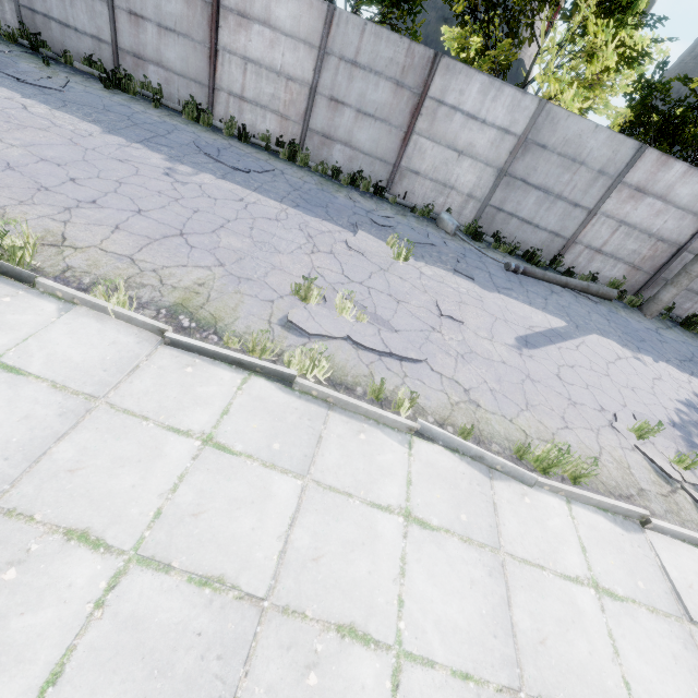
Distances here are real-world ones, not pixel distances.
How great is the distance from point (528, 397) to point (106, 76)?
14.5 m

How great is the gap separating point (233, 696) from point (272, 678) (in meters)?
0.23

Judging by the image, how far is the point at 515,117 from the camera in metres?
9.59

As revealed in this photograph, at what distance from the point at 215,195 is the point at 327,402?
5.49 m

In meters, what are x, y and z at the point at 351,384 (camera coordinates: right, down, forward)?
(0.03, 0.44, 4.38)

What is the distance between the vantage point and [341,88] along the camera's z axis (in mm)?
9992

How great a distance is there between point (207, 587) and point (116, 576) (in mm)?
591

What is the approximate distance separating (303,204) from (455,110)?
534 cm

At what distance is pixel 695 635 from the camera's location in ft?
11.1

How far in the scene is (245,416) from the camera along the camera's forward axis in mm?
3539

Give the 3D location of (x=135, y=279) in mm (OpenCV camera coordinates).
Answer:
(-2752, -894, 4504)

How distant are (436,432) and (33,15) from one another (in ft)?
53.5

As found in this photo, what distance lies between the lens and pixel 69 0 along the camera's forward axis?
32.7ft

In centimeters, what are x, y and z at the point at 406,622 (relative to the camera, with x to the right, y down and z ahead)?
(44, 208, 266)

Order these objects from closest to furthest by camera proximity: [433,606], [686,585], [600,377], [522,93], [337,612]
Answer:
[337,612] < [433,606] < [686,585] < [600,377] < [522,93]

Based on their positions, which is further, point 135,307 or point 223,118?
point 223,118

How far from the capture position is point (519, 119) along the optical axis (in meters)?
9.60

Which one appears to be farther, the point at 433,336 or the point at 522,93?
the point at 522,93

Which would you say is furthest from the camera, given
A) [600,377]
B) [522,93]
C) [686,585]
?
[522,93]

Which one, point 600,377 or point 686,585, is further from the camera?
point 600,377

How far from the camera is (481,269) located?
29.9 ft

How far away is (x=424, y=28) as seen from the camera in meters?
55.5

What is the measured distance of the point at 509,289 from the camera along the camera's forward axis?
871cm
